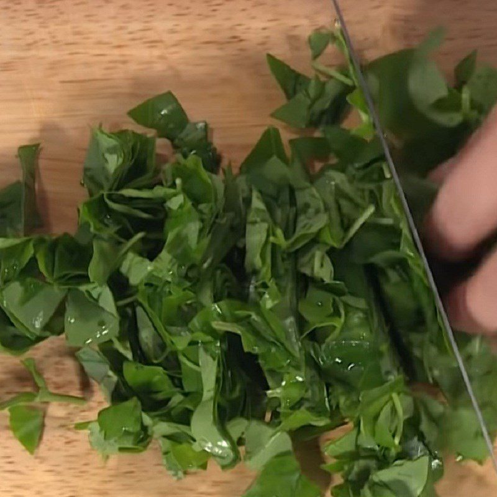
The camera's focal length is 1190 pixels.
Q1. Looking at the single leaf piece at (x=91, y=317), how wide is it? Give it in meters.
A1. 0.015 metres

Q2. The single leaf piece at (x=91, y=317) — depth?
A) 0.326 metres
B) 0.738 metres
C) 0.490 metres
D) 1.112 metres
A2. A

